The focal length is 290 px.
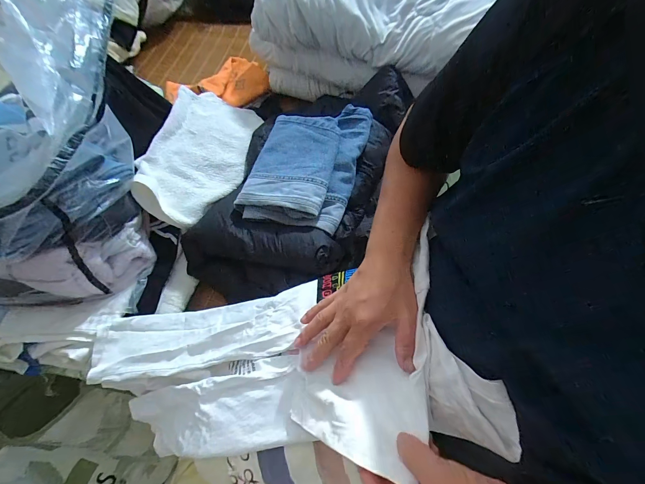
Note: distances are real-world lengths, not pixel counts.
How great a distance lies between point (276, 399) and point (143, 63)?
1076 millimetres

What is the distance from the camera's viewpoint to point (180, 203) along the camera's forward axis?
54.4 cm

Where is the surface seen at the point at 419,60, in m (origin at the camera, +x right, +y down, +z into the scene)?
(0.196, -0.364, 0.585)

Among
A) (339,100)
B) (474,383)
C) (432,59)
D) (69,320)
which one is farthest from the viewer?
(339,100)

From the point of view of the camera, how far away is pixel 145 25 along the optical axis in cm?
96.8

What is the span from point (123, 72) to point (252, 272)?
17.42 inches

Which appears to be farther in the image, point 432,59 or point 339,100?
point 339,100

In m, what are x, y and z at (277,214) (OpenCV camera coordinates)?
(-0.081, -0.050, 0.527)

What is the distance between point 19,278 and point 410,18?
0.808 meters

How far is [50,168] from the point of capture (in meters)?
0.271

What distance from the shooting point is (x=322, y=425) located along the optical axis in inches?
12.18

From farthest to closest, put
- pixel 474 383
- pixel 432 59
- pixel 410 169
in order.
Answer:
1. pixel 432 59
2. pixel 410 169
3. pixel 474 383

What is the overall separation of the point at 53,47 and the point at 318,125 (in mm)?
365

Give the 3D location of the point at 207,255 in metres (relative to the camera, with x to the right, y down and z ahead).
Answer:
(-0.213, 0.025, 0.541)

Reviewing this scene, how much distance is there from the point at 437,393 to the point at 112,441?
0.675 metres

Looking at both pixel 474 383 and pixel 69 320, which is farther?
pixel 69 320

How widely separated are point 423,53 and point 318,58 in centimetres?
22.9

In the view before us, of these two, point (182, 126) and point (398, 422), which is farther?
point (182, 126)

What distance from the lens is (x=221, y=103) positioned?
671mm

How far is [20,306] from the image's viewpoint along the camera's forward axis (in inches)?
18.67

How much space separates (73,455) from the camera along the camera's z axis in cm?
59.6

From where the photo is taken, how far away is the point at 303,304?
414 mm

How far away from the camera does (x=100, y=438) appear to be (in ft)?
1.891
